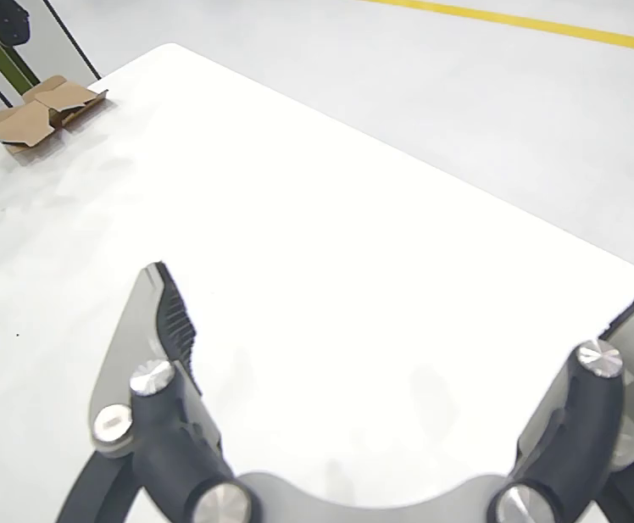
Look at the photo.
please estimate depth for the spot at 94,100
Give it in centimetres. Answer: 64.0
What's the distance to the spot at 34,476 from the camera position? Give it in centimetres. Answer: 31.1
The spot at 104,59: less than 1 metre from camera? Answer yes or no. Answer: No.
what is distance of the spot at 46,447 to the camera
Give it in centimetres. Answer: 32.2
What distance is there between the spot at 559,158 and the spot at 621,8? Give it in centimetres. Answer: 115.0
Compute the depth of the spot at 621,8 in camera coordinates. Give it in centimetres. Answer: 150.9
